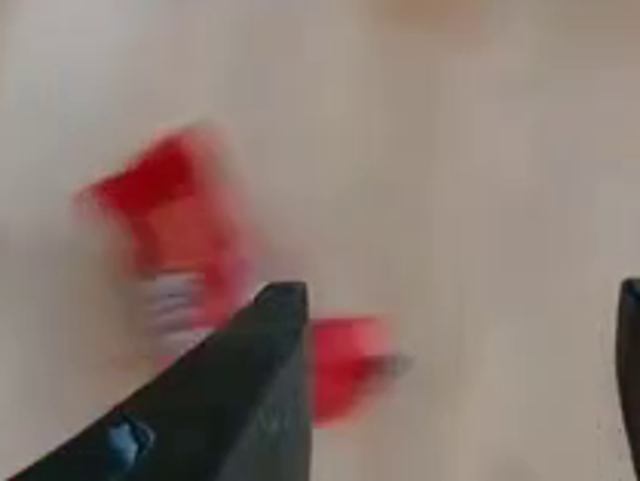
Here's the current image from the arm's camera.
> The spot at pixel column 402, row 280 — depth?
26.6 centimetres
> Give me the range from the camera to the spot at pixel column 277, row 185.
26.6 centimetres
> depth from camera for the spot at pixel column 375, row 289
26.2 centimetres
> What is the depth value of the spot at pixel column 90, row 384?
23.1 centimetres
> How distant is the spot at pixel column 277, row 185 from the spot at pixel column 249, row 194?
0.8 centimetres
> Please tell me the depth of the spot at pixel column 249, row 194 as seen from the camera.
26.2 centimetres
